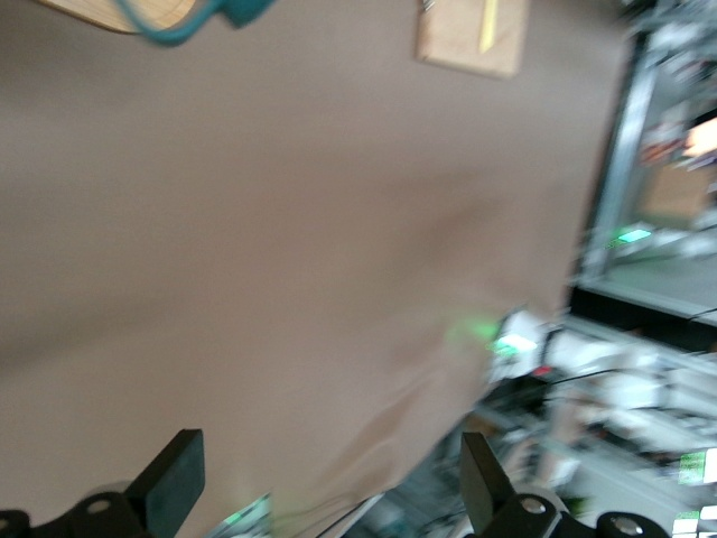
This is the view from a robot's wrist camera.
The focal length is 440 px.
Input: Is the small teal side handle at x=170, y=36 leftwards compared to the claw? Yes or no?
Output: Yes
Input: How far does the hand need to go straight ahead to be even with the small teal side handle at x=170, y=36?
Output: The small teal side handle at x=170, y=36 lies ahead of the gripper tips, along the gripper axis, by 20.1 centimeters.
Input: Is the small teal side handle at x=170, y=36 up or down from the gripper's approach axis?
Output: In the gripper's frame, pointing straight at the small teal side handle at x=170, y=36 requires the gripper to move up.
